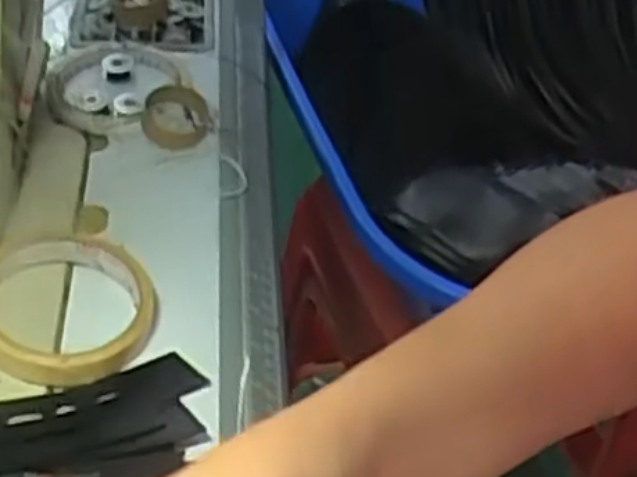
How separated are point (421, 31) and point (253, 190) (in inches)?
17.58

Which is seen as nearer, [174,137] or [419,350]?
[419,350]

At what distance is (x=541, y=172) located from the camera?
0.78 m

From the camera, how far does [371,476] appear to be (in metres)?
0.31

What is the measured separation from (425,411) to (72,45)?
0.47m

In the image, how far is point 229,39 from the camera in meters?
0.72

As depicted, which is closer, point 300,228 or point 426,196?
point 426,196

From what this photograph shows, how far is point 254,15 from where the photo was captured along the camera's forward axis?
78.4 cm

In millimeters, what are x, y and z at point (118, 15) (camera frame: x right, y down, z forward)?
(-143, -159, 704)

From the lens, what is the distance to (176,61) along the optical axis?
684 millimetres

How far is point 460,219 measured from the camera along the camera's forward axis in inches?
29.42

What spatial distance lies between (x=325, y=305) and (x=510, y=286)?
2.147ft

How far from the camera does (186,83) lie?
2.145 feet

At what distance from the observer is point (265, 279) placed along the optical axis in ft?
1.82

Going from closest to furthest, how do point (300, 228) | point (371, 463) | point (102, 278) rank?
point (371, 463) < point (102, 278) < point (300, 228)

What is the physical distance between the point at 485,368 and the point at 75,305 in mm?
265

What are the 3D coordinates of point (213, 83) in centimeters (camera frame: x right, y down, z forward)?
(-7.1, -10.4, 66.7)

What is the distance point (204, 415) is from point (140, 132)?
21.8cm

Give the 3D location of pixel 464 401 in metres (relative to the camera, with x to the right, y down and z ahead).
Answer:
(0.049, 0.055, 0.337)

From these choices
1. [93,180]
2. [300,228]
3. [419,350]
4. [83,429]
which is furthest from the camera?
[300,228]

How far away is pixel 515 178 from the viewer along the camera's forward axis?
0.77 m

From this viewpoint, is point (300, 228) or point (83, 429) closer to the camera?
point (83, 429)
